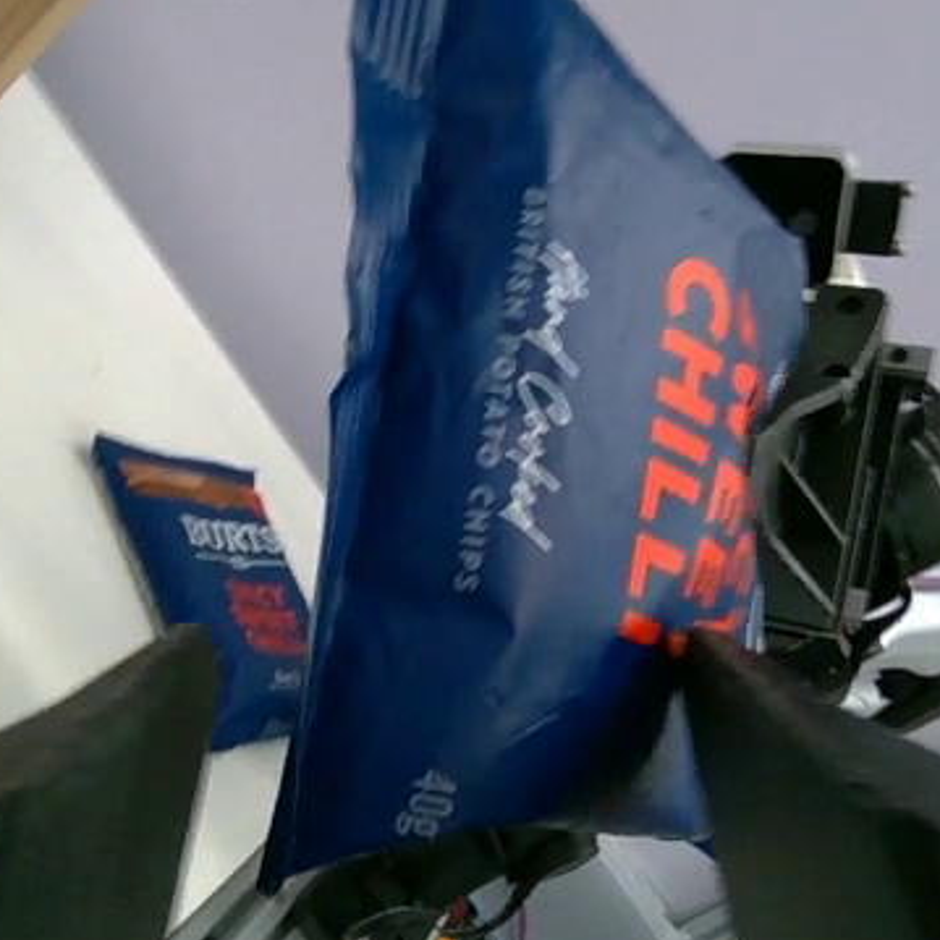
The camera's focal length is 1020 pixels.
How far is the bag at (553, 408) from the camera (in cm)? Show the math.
True span ≈ 10.0 cm
Opposite edges: (510, 824), (593, 22)
Span in pixels = sqrt((593 - 510)^2 + (824 - 22)^2) = 806 px
Depth = focal length * true span / span in pixels = 1020 * 10.0 / 806 = 12.7 cm
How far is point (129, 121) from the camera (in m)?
0.886
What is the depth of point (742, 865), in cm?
12.5
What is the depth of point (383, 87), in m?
0.119
